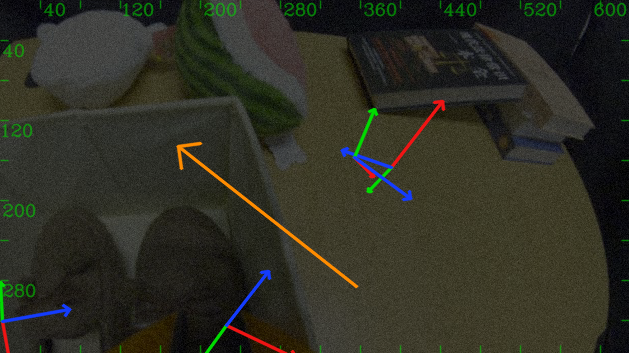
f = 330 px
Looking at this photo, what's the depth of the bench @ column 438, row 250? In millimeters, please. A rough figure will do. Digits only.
347
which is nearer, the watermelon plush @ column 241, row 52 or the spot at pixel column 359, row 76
watermelon plush @ column 241, row 52
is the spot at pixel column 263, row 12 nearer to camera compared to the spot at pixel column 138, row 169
No
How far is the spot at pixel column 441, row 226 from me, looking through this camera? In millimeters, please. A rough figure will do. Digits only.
369
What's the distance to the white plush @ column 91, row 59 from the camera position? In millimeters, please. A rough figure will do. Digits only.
281
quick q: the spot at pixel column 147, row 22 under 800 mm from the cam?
Yes
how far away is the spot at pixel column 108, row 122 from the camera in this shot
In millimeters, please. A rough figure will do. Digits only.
168
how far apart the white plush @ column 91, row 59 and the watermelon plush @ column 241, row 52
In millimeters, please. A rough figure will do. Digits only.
178
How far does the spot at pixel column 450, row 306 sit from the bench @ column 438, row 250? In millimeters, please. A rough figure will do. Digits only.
73
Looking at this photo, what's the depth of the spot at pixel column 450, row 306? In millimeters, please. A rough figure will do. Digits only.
307
